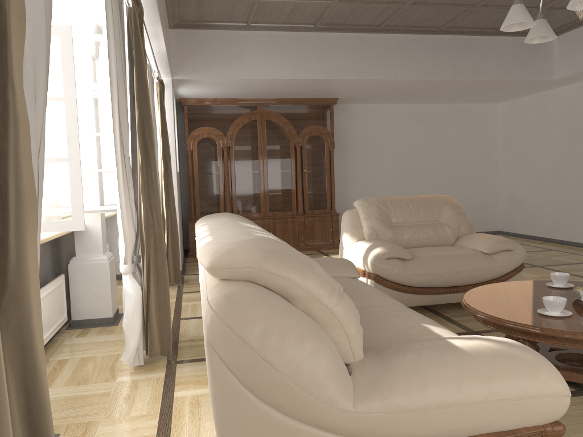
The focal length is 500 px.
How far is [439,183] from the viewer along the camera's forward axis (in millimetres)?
8698

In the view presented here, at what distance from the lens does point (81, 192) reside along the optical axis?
2.29 meters

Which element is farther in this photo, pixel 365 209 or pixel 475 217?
pixel 475 217

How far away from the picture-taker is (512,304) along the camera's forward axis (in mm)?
2626

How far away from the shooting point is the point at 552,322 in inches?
89.6

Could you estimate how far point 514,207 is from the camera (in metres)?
8.53

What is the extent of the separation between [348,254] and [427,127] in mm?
5000

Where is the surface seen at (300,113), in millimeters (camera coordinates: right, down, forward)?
(141, -1580, 7594)

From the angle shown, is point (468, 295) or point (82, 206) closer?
point (82, 206)

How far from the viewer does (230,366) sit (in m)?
1.29

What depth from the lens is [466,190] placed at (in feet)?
28.9

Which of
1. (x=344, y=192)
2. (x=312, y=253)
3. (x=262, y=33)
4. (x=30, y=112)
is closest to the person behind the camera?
(x=30, y=112)

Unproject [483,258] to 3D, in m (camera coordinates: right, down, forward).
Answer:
(1.50, 0.31, 3.94)

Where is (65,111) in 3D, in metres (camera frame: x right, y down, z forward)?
(-1.01, -0.48, 2.26)

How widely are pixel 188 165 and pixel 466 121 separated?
480 cm

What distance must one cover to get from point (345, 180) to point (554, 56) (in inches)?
136

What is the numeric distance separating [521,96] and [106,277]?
23.2 feet

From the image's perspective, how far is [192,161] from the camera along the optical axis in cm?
738

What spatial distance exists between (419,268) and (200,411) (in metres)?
2.06

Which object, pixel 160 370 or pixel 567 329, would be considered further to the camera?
pixel 160 370

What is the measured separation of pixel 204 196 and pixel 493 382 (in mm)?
6326

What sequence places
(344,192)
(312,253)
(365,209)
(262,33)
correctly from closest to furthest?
(365,209), (262,33), (312,253), (344,192)

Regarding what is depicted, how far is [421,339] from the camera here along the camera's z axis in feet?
6.03
